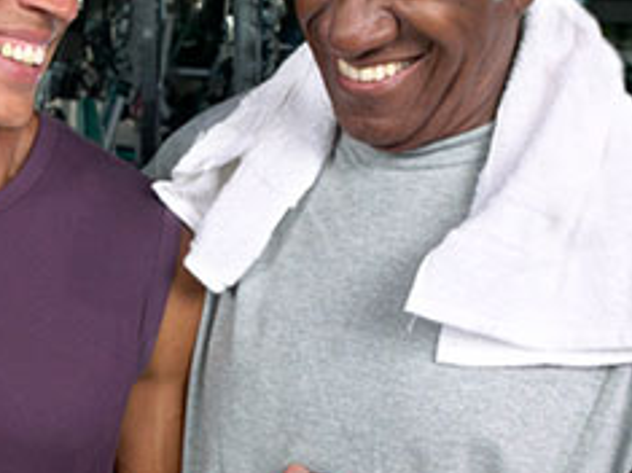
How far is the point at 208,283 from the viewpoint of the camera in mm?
1088

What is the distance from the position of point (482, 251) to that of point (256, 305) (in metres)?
0.22

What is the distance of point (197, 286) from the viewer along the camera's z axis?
4.09ft

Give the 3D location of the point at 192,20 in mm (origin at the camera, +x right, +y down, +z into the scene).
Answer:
(-979, -1714, 9732)

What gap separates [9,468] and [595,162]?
24.0 inches

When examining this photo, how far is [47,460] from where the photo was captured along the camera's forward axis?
1184 millimetres

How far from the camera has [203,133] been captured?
4.03ft

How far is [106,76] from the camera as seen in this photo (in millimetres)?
9772

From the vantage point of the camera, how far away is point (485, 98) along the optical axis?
1.07 metres

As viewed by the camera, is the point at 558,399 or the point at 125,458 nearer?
the point at 558,399

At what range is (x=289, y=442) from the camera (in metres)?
1.04

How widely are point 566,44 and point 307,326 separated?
0.32 meters

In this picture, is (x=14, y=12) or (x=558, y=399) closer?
(x=558, y=399)

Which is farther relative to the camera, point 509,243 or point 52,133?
point 52,133

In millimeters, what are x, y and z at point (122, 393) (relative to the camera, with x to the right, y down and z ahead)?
(-192, 156, 1222)

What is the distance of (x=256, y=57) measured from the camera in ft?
27.4

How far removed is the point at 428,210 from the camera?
105 cm

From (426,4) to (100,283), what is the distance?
0.44 meters

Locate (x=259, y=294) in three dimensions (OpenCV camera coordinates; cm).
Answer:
(-5, 5, 108)

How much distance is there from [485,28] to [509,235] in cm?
18

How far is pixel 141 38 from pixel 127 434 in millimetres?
6738
